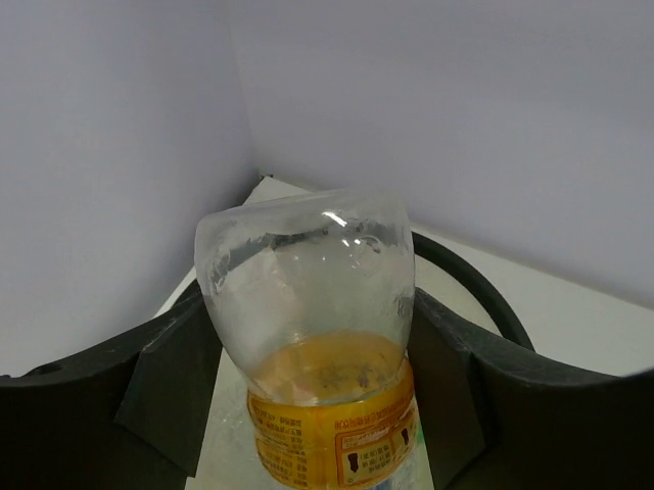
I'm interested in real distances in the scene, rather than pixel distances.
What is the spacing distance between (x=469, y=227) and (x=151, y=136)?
1.303 ft

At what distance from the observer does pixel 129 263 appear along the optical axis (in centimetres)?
45.9

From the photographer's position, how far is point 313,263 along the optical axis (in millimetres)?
146

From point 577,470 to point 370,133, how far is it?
460 millimetres

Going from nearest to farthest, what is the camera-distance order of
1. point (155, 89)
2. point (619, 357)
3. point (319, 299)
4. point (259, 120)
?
point (319, 299) < point (155, 89) < point (619, 357) < point (259, 120)

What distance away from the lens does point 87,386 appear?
6.4 centimetres

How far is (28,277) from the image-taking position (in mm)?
352

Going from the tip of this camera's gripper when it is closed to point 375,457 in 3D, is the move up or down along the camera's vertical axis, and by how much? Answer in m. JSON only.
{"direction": "down", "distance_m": 0.037}

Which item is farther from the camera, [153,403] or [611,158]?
[611,158]

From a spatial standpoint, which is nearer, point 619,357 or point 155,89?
point 155,89

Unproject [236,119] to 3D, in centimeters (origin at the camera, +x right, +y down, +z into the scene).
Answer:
(-12.7, -17.8, 54.2)

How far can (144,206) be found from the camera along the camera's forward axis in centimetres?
44.8

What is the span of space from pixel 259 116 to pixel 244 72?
0.063 m

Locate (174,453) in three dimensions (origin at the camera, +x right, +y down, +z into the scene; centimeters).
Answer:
(-3.8, 5.0, 9.8)

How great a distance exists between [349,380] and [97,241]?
38.9 centimetres

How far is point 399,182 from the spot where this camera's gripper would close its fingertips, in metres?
0.396

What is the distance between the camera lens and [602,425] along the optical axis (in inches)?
1.83

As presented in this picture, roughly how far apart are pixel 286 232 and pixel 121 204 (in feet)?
1.112

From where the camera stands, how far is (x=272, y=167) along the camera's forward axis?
2.003 ft

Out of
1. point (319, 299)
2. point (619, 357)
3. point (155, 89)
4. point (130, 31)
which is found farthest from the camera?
point (619, 357)

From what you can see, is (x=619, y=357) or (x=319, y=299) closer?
(x=319, y=299)

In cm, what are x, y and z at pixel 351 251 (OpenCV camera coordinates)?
(0.8, 0.0, 15.0)

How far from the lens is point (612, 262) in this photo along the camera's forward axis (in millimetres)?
463

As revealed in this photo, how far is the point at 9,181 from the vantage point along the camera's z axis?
309mm

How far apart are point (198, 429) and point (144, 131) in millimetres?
377

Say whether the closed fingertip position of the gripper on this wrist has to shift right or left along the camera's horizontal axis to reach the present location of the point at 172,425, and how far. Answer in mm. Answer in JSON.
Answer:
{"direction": "left", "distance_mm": 33}

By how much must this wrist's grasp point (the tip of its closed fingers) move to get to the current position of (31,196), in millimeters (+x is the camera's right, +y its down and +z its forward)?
(-243, -61, 180)
